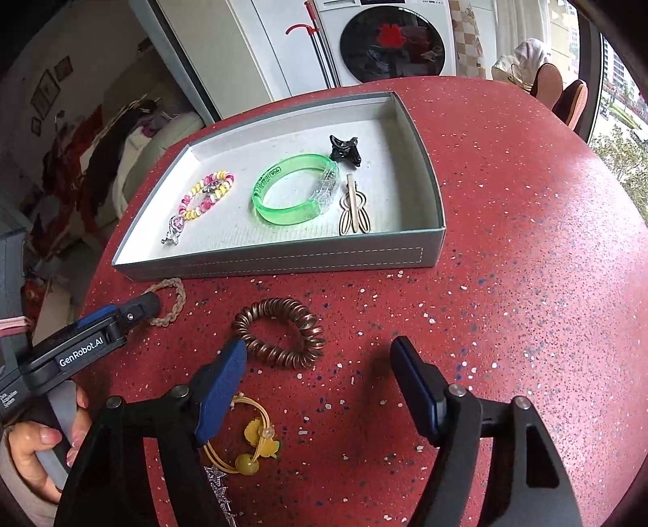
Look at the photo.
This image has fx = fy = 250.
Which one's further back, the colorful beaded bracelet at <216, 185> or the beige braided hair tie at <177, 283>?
the colorful beaded bracelet

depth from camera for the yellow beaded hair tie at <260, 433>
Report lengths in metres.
about 0.11 metres

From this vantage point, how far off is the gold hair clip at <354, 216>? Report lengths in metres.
about 0.17 metres

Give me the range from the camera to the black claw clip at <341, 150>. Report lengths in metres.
about 0.19 metres

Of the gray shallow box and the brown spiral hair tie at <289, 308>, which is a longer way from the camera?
the gray shallow box

